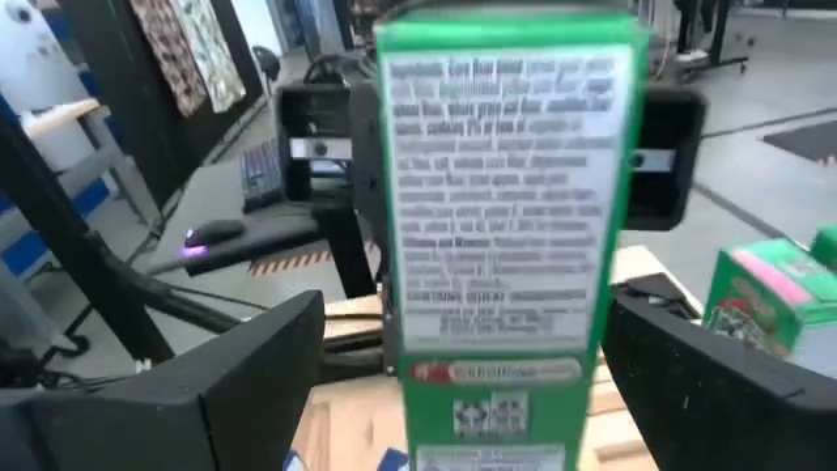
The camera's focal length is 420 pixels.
Should the jaws be shifted right to match up with the green cereal box seen at x=772, y=306?
Answer:
Yep.
Report the depth value at the green cereal box seen at x=772, y=306.
Answer:
24.6 cm.
